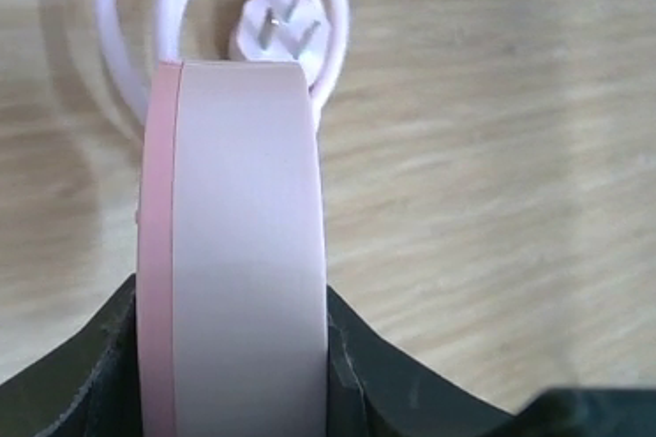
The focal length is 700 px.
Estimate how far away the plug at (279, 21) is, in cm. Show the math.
Physical size ≈ 3.5 cm
Endpoints: (243, 9), (328, 38)
Size in the image = √((328 − 243)² + (38 − 9)²) = 90 px
Distance from the camera = focal length × physical size / size in the image = 700 × 3.5 / 90 = 27.2 cm
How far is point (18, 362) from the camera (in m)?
0.232
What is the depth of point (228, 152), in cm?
10.6
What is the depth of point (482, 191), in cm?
34.1
